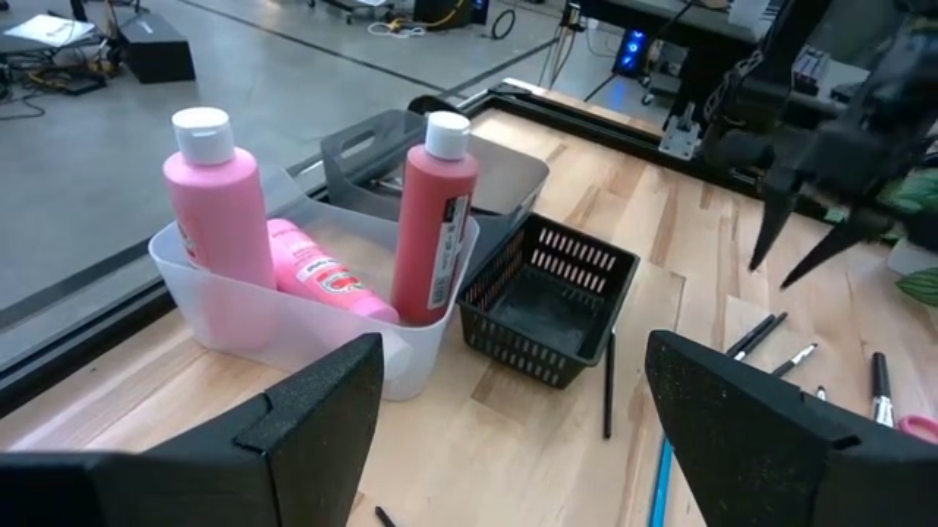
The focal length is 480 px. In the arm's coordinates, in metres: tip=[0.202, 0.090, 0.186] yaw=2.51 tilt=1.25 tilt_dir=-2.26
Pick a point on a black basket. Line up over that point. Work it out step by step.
Black basket: pixel (543, 294)
Where the gripper would land: below the picture
Error right in the picture ≈ 0.087 m
Error up in the picture ≈ 0.261 m
Picture right, in the arm's axes = (cos(yaw), sin(yaw)) = (cos(2.51), sin(2.51)) = (-0.807, 0.590)
Picture up, in the arm's axes = (-sin(yaw), cos(yaw)) = (-0.590, -0.807)
Move = error right · picture right + error up · picture up = 0.087 · (-0.807, 0.590) + 0.261 · (-0.590, -0.807) = (-0.224, -0.159) m
Target = tip + move = (0.202, 0.090) + (-0.224, -0.159) = (-0.022, -0.069) m
Distance to move = √((-0.224)² + (-0.159)²) = 0.275 m
Lined up to begin with (within 0.02 m)? 0.275 ≥ 0.02, so no
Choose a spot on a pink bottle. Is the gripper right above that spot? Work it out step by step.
Pink bottle: pixel (441, 169)
Where the gripper would land: below the picture
Error right in the picture ≈ -0.021 m
Error up in the picture ≈ 0.206 m
Picture right, in the arm's axes = (cos(yaw), sin(yaw)) = (cos(2.51), sin(2.51)) = (-0.807, 0.590)
Picture up, in the arm's axes = (-sin(yaw), cos(yaw)) = (-0.590, -0.807)
Move = error right · picture right + error up · picture up = -0.021 · (-0.807, 0.590) + 0.206 · (-0.590, -0.807) = (-0.105, -0.179) m
Target = tip + move = (0.202, 0.090) + (-0.105, -0.179) = (0.097, -0.089) m
Distance to move = √((-0.105)² + (-0.179)²) = 0.208 m
Lined up (within 0.02 m)? 0.208 ≥ 0.02, so no
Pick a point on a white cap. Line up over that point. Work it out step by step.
White cap: pixel (200, 123)
Where the gripper would land: below the picture
Error right in the picture ≈ -0.150 m
Error up in the picture ≈ 0.168 m
Picture right, in the arm's axes = (cos(yaw), sin(yaw)) = (cos(2.51), sin(2.51)) = (-0.807, 0.590)
Picture up, in the arm's axes = (-sin(yaw), cos(yaw)) = (-0.590, -0.807)
Move = error right · picture right + error up · picture up = -0.150 · (-0.807, 0.590) + 0.168 · (-0.590, -0.807) = (0.022, -0.224) m
Target = tip + move = (0.202, 0.090) + (0.022, -0.224) = (0.224, -0.134) m
Distance to move = √(0.022² + (-0.224)²) = 0.225 m
Lined up to begin with (within 0.02 m)? 0.225 ≥ 0.02, so no
